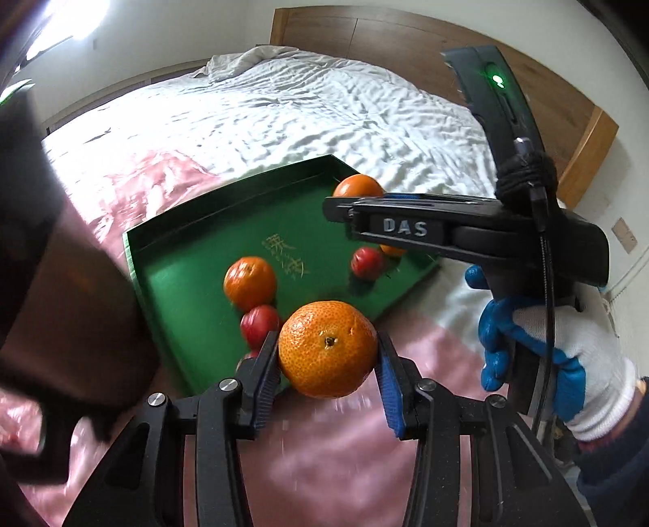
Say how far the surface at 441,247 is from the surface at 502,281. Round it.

About 4 centimeters.

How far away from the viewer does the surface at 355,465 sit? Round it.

Roughly 13 centimeters from the viewpoint.

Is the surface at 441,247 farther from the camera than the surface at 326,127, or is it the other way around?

I'd go with the surface at 326,127.

